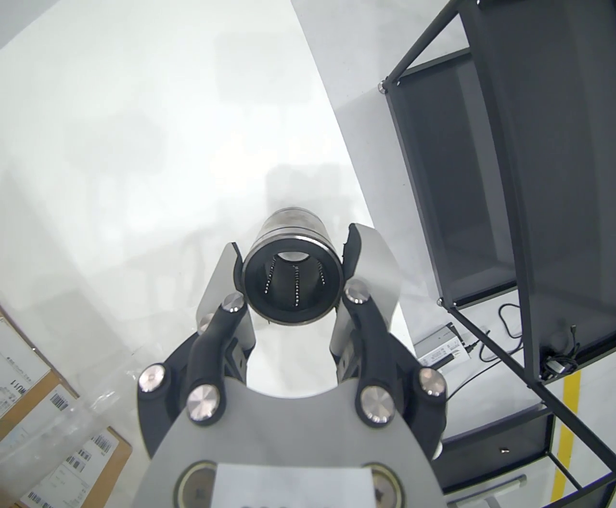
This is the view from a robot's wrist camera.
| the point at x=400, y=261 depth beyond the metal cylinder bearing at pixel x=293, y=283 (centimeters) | 73.4 |
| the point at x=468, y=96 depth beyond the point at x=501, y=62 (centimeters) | 33.8 |
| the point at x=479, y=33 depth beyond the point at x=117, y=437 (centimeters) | 6.6 |
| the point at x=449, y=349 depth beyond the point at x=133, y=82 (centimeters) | 70.2 |
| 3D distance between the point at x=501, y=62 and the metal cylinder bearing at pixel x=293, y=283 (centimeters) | 52.1 |
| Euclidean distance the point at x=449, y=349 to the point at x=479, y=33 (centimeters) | 96.0 |
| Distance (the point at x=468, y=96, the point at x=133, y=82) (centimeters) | 91.5 |
